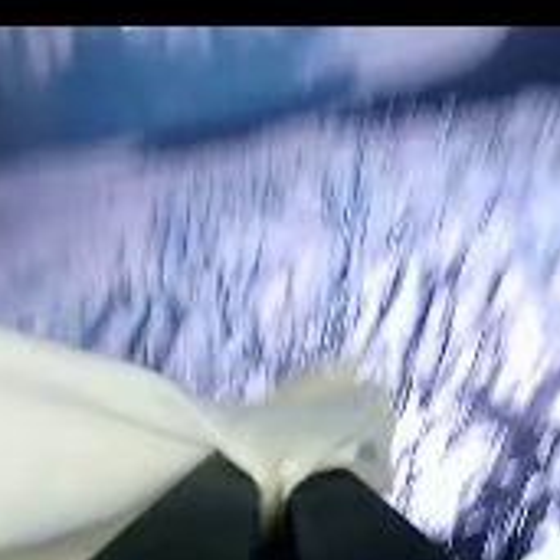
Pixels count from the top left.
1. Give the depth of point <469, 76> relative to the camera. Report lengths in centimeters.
56.4 cm
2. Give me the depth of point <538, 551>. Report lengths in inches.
18.6 in
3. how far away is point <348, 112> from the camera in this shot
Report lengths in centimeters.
61.7 cm
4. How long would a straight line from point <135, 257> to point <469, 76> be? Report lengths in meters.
0.304 m
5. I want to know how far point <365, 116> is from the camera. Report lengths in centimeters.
60.9 cm
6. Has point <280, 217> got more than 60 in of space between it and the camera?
No
